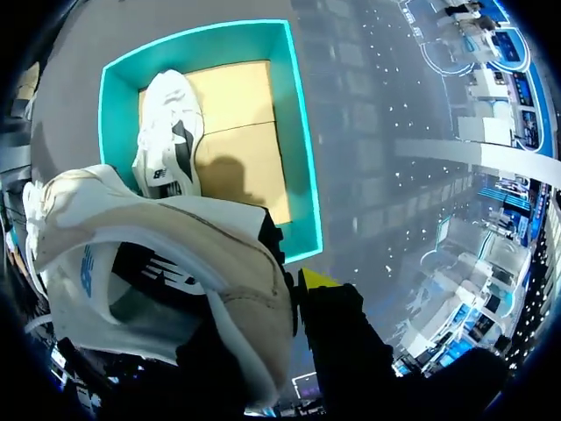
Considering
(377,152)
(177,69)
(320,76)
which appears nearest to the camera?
(177,69)

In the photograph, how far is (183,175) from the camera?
242 mm

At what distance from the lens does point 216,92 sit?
0.977 feet

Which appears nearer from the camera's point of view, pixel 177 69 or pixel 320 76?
pixel 177 69

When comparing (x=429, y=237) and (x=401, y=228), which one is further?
(x=429, y=237)

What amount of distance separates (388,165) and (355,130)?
5.62 inches

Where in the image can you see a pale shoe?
(166, 254)

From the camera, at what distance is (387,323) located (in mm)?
685

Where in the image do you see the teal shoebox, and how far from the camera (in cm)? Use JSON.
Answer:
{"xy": [301, 149], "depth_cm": 24.9}

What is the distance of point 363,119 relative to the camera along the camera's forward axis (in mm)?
392

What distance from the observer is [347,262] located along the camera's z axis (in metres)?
0.48

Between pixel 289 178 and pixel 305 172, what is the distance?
8.3cm

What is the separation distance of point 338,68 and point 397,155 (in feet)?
0.93

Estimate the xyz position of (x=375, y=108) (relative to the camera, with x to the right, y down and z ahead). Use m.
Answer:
(0.233, -0.242, 0.392)

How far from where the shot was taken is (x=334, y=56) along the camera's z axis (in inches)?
13.23

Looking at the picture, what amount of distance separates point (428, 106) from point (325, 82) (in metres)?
0.42

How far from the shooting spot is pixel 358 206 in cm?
44.6

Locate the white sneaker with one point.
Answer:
[176, 238]

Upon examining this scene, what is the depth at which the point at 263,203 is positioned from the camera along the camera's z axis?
1.228ft

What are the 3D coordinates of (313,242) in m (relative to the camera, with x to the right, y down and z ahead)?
(0.045, 0.063, 0.286)
